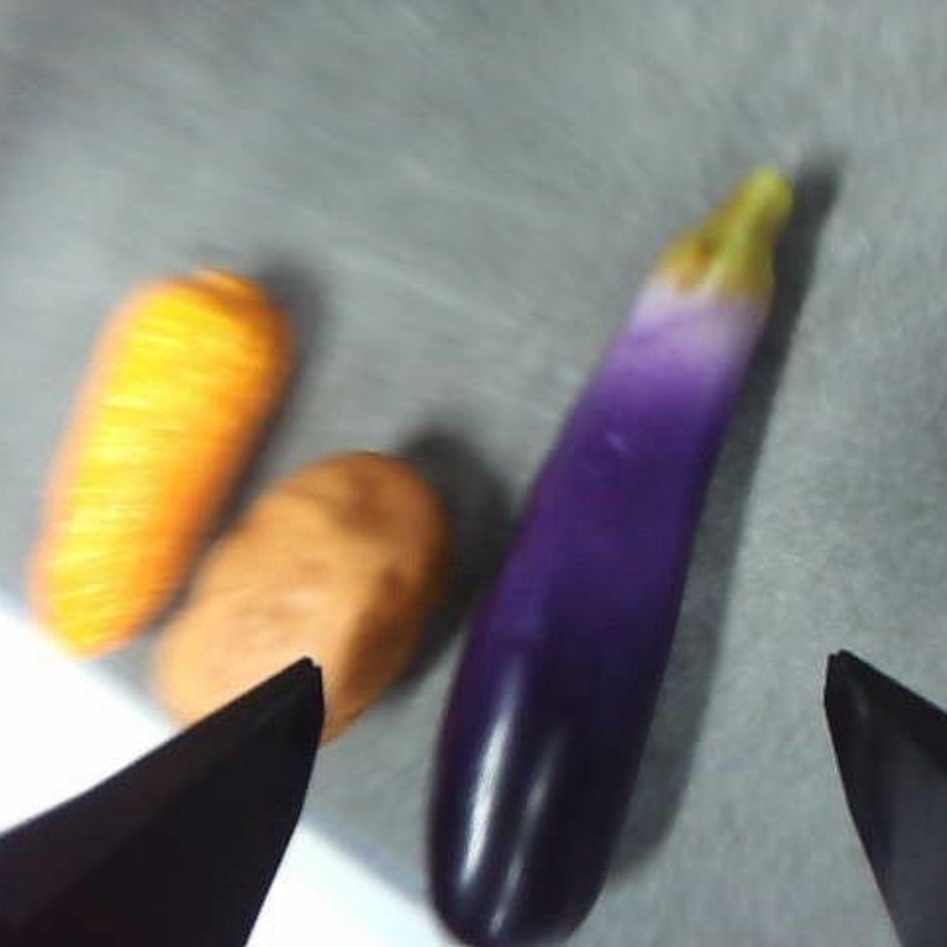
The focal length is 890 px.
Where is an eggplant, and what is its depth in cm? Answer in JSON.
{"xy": [551, 701], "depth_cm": 19.2}
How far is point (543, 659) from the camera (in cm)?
19.4
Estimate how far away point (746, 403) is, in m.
0.236
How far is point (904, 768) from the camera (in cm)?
9.7
